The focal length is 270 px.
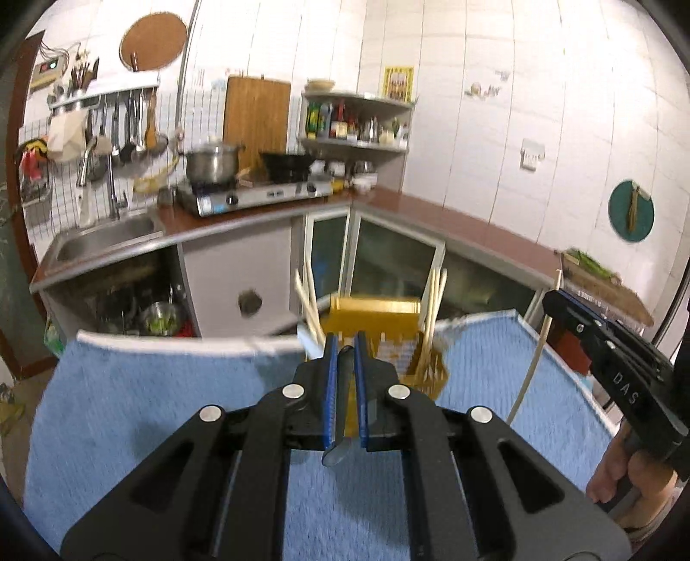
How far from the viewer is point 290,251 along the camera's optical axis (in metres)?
1.308

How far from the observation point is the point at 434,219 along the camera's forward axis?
4.201 feet

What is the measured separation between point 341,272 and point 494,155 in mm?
1179

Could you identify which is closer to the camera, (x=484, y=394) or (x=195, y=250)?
(x=484, y=394)

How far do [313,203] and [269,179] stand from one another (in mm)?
275

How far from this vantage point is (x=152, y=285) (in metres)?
1.047

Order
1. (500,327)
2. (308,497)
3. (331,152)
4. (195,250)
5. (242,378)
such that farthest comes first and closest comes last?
(331,152)
(195,250)
(500,327)
(242,378)
(308,497)

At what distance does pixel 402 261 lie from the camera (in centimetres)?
131.7

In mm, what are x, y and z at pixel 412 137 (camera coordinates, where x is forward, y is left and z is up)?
(1601, -461, 933)

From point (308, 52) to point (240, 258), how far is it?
1450 mm

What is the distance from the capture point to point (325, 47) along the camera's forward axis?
1359 mm

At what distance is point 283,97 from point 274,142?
0.304 metres

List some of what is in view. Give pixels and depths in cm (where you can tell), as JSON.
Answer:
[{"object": "yellow caddy", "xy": [375, 328], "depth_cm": 30.5}, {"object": "grey spoon", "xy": [342, 401]}, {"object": "blue towel", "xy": [150, 389], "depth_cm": 29.3}]

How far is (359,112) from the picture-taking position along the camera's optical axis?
5.263 feet

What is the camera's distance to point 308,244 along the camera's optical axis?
4.234 feet

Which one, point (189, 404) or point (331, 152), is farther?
point (331, 152)

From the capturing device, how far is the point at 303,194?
1.210 metres

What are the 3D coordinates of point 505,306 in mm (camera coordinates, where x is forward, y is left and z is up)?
(1014, -708, -137)
